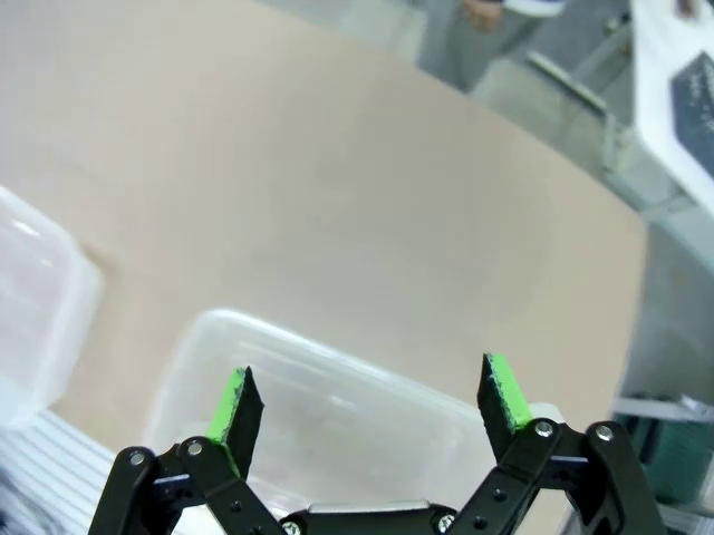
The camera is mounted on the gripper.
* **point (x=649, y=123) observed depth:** 58.1 centimetres
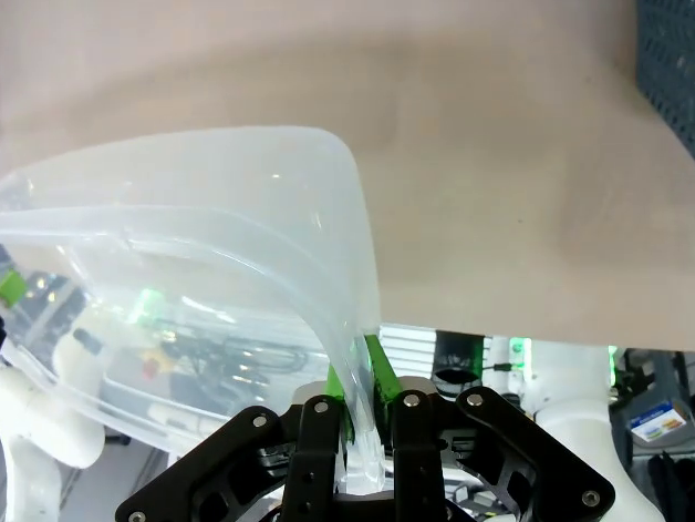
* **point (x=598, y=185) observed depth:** 26.9 centimetres
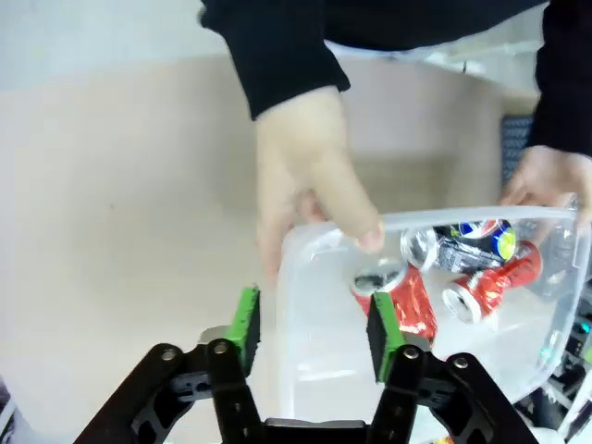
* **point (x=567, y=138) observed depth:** 23.6 centimetres
